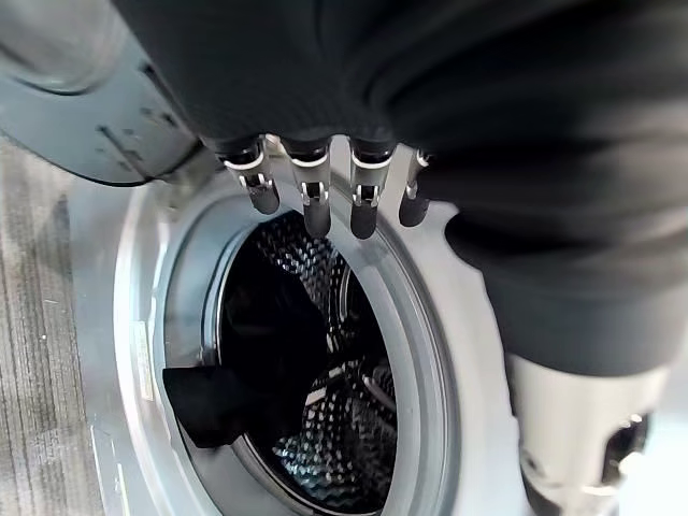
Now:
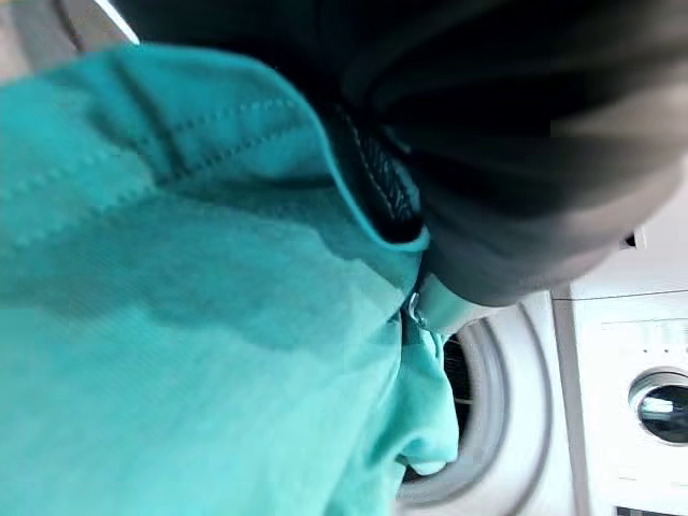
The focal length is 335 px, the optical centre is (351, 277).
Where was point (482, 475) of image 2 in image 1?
out of view
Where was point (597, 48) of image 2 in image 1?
on the gripper
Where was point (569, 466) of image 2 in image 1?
out of view
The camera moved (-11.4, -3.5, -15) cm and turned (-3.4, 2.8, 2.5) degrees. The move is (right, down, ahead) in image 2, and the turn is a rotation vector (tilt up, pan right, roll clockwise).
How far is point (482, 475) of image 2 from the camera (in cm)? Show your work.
In image 1: out of view, so can't triangulate
Depth by eye ≈ 38.9 cm
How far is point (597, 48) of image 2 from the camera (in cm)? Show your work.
In image 1: it moves with the camera, so can't triangulate
Depth by eye ≈ 4.4 cm
